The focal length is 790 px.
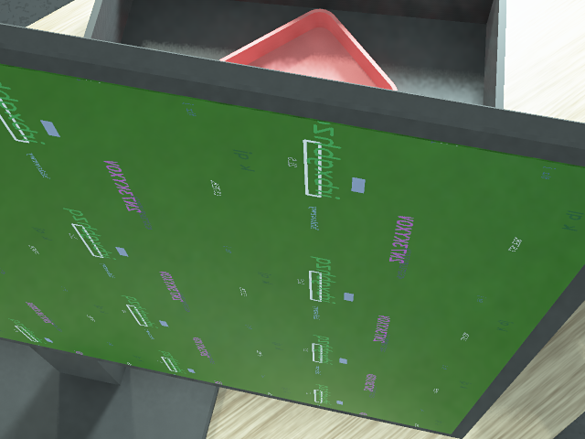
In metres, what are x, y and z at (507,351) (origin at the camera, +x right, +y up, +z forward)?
(0.095, -0.058, 0.349)

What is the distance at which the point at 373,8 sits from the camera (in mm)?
849

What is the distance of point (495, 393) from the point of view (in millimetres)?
415

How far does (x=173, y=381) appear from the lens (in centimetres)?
68.4

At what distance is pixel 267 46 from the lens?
824 mm

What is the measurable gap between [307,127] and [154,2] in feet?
2.312

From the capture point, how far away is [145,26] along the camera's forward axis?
0.859 m

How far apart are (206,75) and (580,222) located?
116 millimetres

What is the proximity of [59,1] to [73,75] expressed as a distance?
1960 mm

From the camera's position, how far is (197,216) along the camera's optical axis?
0.956 ft

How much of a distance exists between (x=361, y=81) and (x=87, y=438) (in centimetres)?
43.1

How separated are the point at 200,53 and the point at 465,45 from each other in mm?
280

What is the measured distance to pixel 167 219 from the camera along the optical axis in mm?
301

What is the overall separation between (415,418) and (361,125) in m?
0.335

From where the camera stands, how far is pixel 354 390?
476mm

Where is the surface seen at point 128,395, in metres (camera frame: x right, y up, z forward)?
(-0.140, -0.150, 0.680)

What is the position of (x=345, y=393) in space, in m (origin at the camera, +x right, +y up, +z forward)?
(0.033, -0.107, 0.487)

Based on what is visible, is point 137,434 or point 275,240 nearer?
point 275,240

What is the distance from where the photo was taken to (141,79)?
217mm
